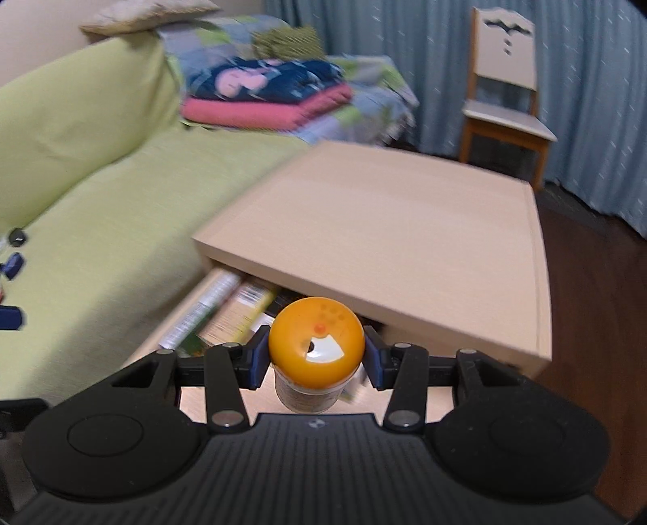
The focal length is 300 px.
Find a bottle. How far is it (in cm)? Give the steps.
Pixel: (316, 349)
Edges: (270, 355), (362, 355)
Apparent size = 362 - 270 = 92 px
True size ≈ 3.7 cm
Distance from the camera = focal length × true size / apparent size = 300 × 3.7 / 92 = 12.1 cm
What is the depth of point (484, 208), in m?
0.355
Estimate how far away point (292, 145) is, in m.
0.777
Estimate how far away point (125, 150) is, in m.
0.834
